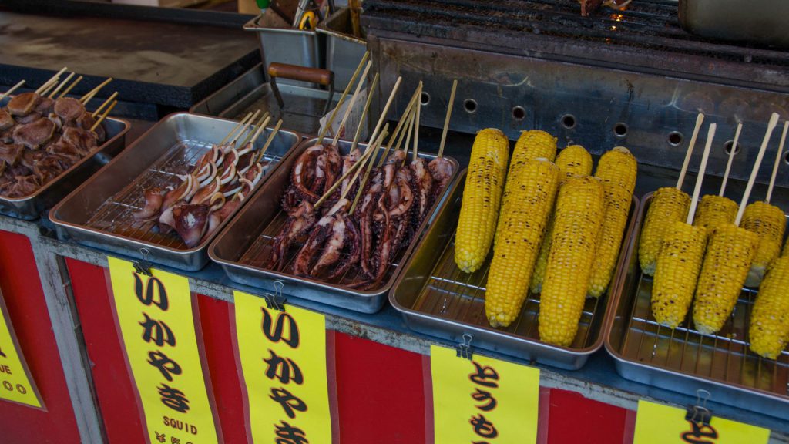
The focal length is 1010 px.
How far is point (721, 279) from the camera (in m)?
0.932
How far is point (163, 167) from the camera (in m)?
1.190
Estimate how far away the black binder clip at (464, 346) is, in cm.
94.4
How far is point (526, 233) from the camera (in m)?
0.970
